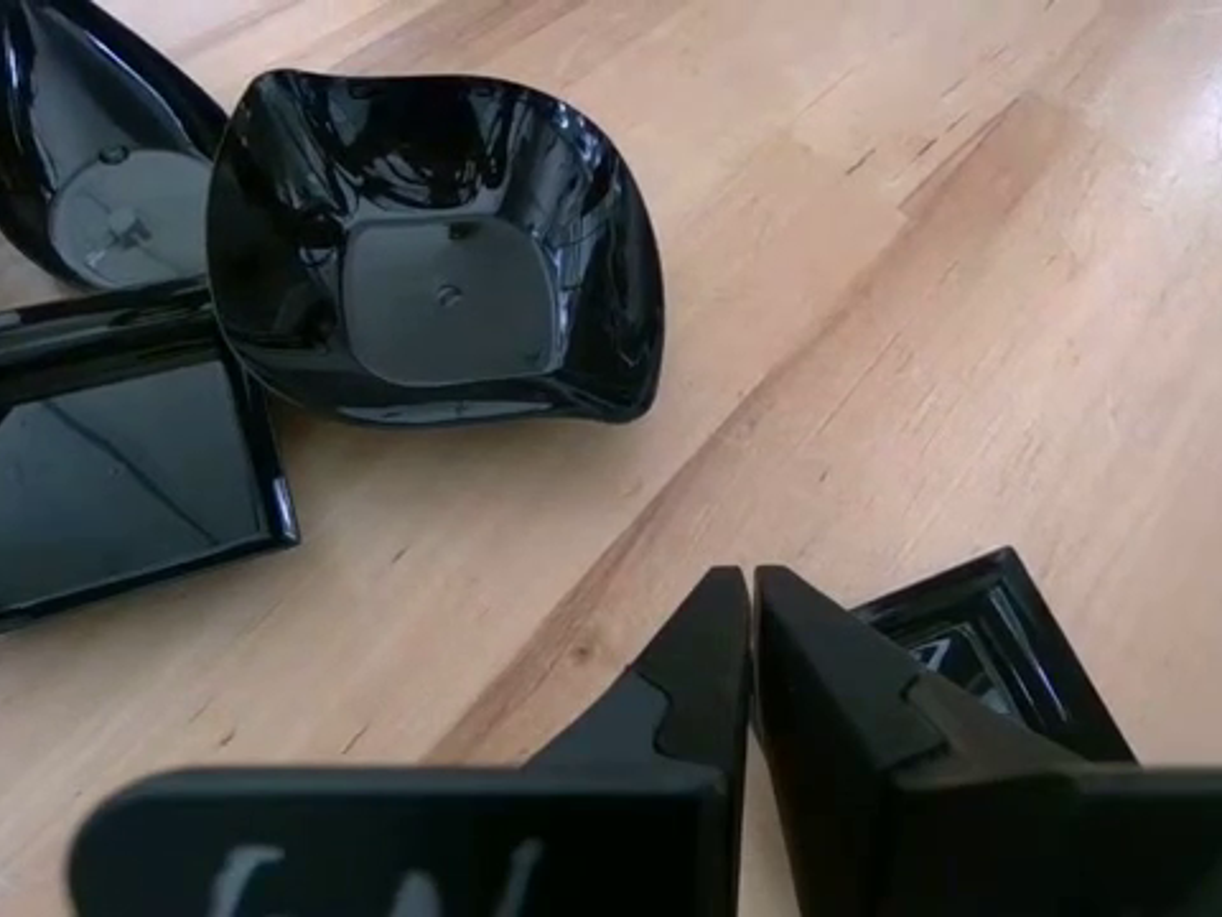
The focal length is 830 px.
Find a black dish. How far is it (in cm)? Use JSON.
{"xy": [436, 263], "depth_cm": 18.5}
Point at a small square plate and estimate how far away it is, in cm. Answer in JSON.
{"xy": [968, 620], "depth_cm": 16.0}
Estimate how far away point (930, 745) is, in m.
0.062
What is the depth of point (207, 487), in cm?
15.4
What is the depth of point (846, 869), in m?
0.070
